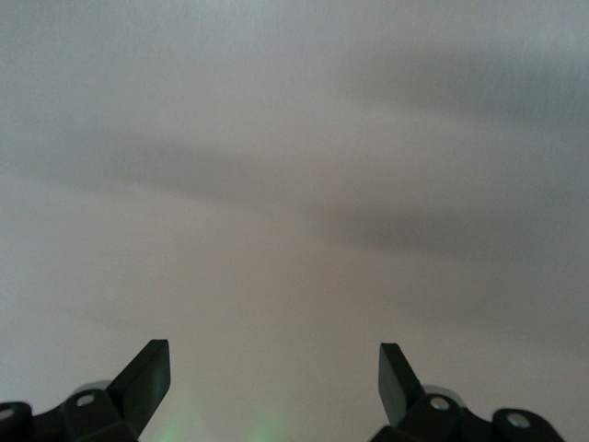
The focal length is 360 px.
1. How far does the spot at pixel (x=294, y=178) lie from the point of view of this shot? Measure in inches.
Roughly 11.1 in.
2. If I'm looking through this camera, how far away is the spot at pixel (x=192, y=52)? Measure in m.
Roughly 0.247 m.
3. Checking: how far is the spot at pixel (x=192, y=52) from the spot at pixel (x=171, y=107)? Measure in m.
Roughly 0.044 m.
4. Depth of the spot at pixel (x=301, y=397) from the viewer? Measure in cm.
Roughly 41.1 cm.
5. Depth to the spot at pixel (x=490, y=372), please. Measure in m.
Roughly 0.350 m.
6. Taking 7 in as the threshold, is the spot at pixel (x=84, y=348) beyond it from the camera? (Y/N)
Y.
